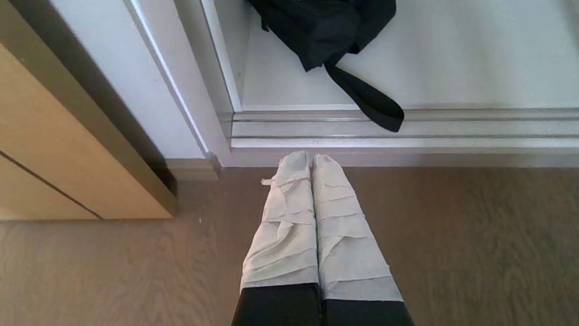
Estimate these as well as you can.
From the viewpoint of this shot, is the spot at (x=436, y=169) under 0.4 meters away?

nope

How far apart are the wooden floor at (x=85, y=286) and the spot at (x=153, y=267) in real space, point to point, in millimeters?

137 millimeters

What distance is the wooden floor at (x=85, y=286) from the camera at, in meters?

0.664 meters

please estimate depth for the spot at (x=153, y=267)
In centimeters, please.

67.5 centimeters

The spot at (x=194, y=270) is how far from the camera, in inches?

26.4 inches

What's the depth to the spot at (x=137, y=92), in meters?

0.521 meters

